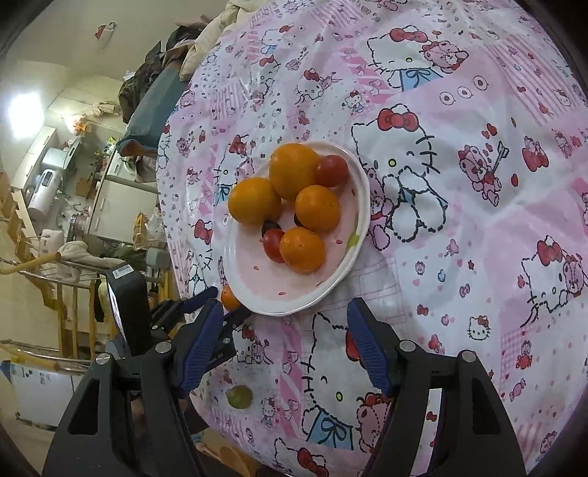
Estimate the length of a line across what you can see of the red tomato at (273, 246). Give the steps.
Real size ~ 3.4 cm
Edges: (273, 228), (273, 261)
Size in pixels = 261 - 228 = 33 px
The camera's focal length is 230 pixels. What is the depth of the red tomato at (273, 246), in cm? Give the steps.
Distance = focal length * real size / size in pixels = 230 * 3.4 / 33 = 23.7 cm
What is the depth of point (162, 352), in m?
0.069
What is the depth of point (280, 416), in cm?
19.6
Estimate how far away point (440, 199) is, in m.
0.143
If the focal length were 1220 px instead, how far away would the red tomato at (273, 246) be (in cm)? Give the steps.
Distance = focal length * real size / size in pixels = 1220 * 3.4 / 33 = 125.7 cm
